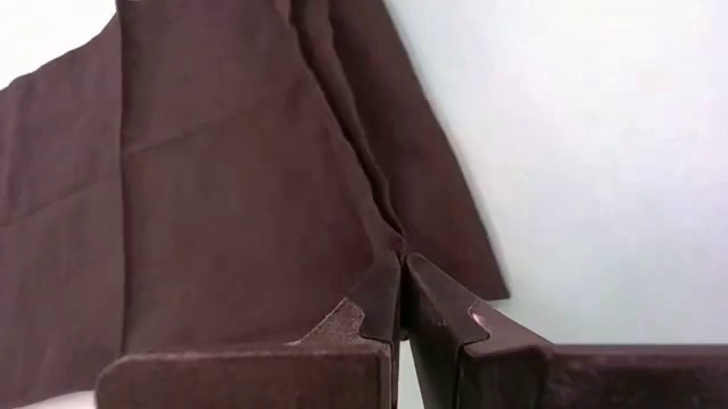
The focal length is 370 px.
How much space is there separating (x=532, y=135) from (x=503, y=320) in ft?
0.36

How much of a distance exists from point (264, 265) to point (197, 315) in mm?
43

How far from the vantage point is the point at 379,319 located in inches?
2.60

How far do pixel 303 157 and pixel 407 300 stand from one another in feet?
0.39

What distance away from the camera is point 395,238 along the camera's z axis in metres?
0.16

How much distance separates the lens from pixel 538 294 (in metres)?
0.13

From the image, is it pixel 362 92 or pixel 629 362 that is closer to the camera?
pixel 629 362

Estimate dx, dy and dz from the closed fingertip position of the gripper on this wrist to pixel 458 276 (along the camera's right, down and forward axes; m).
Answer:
(0.026, 0.008, 0.036)

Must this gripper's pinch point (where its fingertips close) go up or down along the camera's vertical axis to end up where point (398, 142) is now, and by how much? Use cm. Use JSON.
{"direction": "up", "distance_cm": 4.9}

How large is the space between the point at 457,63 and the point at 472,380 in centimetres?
15.5

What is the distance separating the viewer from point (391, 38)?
188 mm

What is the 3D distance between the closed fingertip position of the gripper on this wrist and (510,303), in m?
0.05

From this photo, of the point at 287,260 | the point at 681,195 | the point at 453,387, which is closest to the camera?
the point at 453,387

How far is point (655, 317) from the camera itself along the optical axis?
12.1 cm

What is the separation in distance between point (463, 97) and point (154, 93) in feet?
0.63

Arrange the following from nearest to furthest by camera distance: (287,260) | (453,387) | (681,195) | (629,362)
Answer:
(629,362)
(453,387)
(681,195)
(287,260)

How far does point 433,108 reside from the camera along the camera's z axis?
0.17 meters

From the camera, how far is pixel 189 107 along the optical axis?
22.0 cm

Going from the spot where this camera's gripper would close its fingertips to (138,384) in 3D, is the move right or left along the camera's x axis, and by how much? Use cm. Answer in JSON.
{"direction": "left", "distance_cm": 3.3}

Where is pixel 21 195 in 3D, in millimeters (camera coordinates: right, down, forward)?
(-230, -8, 242)

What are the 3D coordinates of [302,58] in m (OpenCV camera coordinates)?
(-0.036, -0.082, 0.201)

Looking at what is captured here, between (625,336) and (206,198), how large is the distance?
0.646ft

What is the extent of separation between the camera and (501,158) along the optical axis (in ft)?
0.51

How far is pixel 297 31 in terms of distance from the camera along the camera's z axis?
0.20m

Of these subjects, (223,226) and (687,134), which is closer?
(687,134)

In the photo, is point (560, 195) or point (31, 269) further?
point (31, 269)

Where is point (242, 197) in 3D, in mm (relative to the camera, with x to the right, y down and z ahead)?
(-66, -6, 194)
